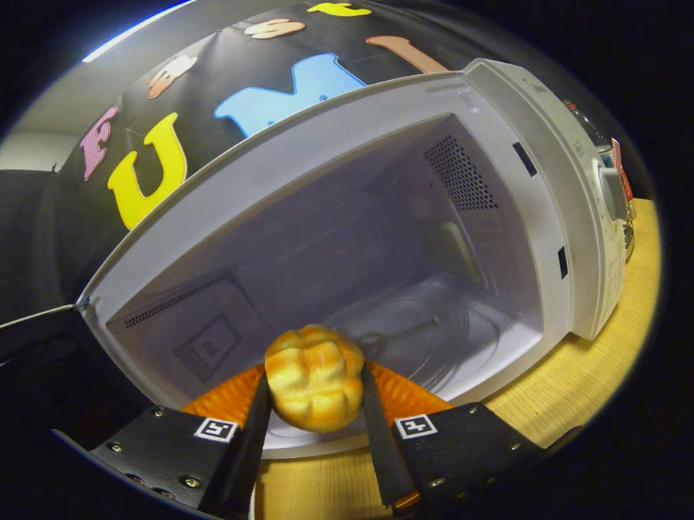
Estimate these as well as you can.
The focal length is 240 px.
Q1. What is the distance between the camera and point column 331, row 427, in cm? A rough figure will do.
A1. 9 centimeters

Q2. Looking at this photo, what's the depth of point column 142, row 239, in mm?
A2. 84 millimeters

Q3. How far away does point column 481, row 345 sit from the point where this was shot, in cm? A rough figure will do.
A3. 15 centimeters

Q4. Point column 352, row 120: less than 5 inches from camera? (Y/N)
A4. Y

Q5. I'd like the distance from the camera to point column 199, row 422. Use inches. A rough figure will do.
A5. 2 inches

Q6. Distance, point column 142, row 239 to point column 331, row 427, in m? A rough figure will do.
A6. 0.14 meters

